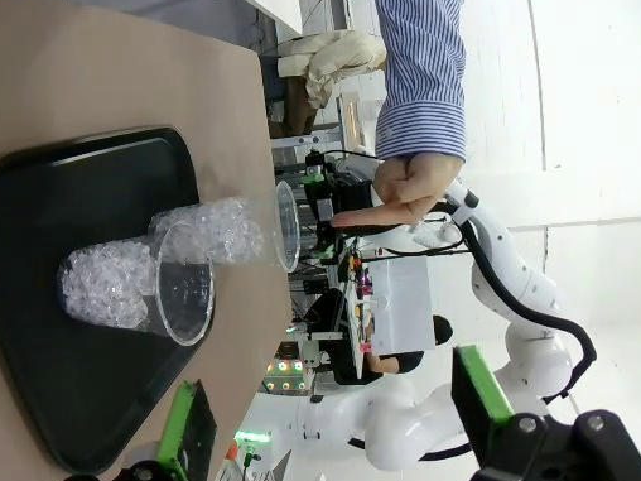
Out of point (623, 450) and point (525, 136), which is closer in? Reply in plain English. Looking at point (623, 450) and point (525, 136), what sits nearer the lens is point (623, 450).
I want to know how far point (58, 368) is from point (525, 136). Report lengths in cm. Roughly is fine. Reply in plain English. Between point (58, 368) and point (525, 136), the distance is 384 cm.
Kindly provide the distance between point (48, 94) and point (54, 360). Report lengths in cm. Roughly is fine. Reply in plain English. From point (48, 94) to point (54, 360) it is 21 cm.
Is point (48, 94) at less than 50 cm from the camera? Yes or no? yes
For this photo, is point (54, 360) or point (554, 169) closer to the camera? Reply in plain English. Weighing point (54, 360) against point (554, 169) for camera distance, the nearer is point (54, 360).
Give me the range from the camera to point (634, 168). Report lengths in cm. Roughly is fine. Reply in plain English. The z-distance from the camera to point (634, 168) is 333 cm.
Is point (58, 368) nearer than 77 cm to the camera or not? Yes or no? yes
